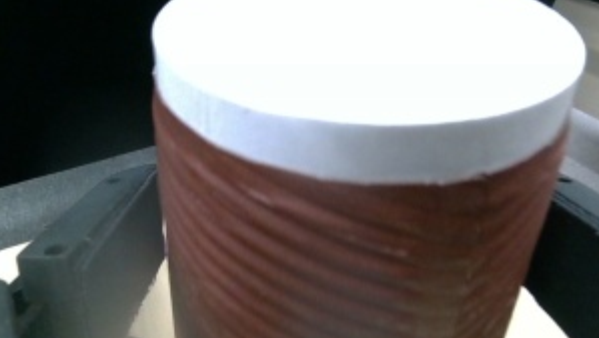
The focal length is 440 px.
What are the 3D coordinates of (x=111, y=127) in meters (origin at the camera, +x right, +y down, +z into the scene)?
(-0.586, -0.131, 1.338)

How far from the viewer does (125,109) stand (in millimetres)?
1317

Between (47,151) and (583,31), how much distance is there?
1.768 meters

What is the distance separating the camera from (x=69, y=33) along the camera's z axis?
1114 mm

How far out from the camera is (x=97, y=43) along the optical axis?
3.802 ft

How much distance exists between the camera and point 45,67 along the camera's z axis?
1.140 meters

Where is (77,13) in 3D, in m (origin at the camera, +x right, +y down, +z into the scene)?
(-0.571, -0.402, 1.093)

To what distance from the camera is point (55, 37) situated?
43.52 inches

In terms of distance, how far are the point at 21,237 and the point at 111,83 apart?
64.4 cm

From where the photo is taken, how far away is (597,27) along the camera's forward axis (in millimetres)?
1406

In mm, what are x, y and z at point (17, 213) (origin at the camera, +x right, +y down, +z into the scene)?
(-997, 156, 1513)

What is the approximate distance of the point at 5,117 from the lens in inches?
46.48

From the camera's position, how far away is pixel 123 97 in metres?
1.288

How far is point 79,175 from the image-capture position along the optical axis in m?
1.658

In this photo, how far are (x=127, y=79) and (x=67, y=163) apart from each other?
35.3 centimetres
